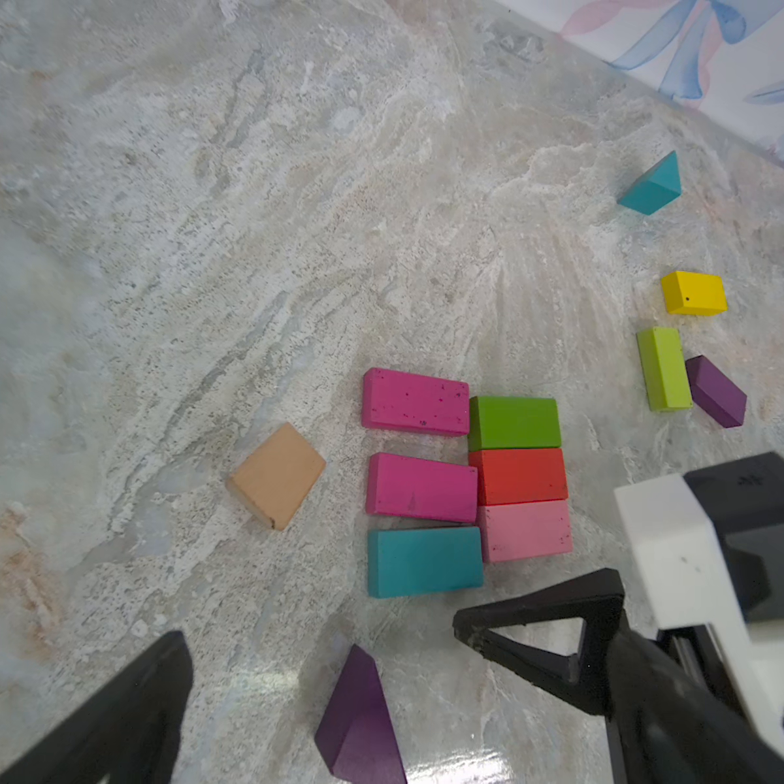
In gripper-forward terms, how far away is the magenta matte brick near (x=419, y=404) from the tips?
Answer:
150mm.
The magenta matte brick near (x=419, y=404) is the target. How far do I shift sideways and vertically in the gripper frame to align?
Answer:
Right: 9mm, down: 23mm.
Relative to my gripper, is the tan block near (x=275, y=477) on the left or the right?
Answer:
Left.
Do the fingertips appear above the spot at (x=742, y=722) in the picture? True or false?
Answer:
True.
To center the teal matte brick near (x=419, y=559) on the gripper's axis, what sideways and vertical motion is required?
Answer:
Right: 8mm, down: 81mm.
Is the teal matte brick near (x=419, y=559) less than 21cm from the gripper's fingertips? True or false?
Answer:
True.
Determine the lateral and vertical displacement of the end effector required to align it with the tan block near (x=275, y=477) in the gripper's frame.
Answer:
Left: 55mm, down: 25mm.
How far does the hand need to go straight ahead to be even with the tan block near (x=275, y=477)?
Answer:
91mm.
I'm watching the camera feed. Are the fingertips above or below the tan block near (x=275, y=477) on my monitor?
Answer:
Below.
